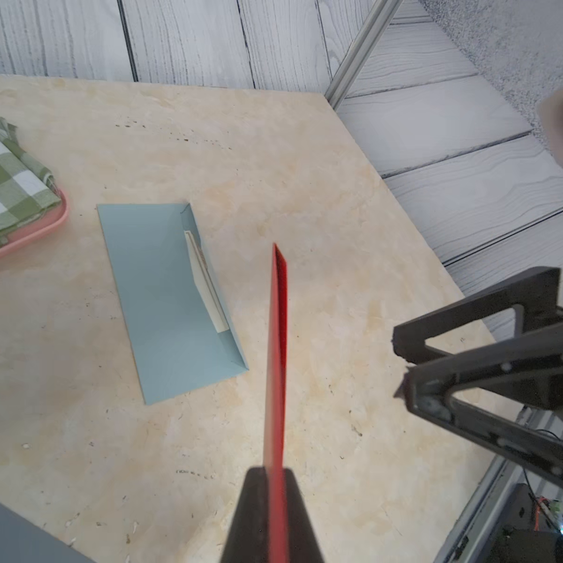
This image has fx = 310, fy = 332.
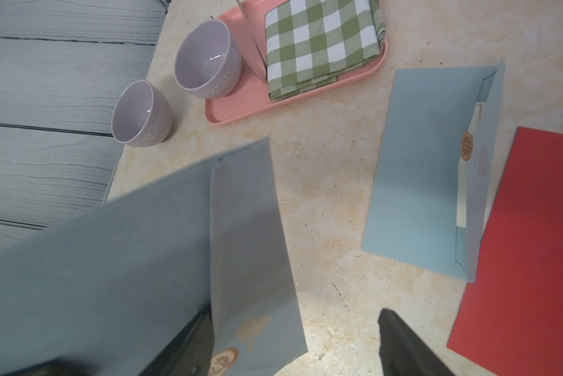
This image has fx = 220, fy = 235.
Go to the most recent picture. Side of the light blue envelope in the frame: right.
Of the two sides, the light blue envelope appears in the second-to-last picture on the left.
